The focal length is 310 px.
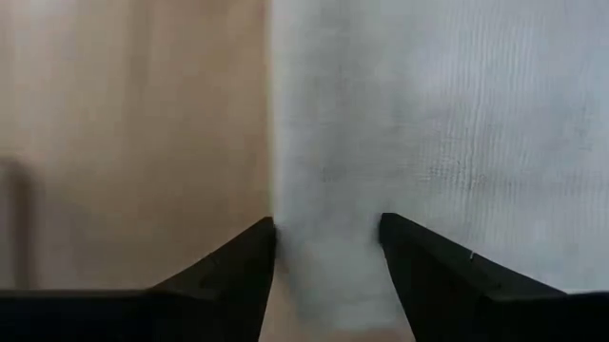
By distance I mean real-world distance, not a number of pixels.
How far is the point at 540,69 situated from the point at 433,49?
1.42 inches

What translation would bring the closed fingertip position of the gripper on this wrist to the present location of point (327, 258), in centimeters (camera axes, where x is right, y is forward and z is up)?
(-0.3, 0.1, -1.2)

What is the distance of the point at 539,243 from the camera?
4.27 inches

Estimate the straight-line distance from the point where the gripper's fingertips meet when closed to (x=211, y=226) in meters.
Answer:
0.044

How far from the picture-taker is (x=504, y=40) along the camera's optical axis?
9.9cm

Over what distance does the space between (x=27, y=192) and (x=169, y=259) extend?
0.186ft

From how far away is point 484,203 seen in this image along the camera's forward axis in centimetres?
10.7

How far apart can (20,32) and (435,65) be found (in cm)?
13.9

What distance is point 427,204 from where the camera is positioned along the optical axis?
0.353ft

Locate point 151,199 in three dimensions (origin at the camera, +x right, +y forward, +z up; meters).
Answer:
(-0.055, 0.109, -0.009)

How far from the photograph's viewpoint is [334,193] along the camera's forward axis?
0.354ft

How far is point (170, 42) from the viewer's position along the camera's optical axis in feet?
0.334

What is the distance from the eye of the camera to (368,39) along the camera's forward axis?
3.95 inches

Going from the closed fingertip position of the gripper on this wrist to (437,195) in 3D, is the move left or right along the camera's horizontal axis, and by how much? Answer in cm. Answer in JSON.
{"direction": "right", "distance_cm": 3.5}

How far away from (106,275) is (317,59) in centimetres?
10.9

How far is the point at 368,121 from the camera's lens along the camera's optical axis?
10.4 cm

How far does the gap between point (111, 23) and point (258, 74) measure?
52 millimetres

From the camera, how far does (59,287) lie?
4.51 inches

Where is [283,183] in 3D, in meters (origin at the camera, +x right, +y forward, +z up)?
(-0.008, 0.108, -0.003)

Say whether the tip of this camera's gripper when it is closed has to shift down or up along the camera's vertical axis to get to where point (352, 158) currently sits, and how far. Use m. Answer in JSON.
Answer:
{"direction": "up", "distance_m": 0.024}

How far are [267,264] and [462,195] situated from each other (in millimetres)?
71

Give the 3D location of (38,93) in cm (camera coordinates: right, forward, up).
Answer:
(-9.3, 10.5, 2.8)
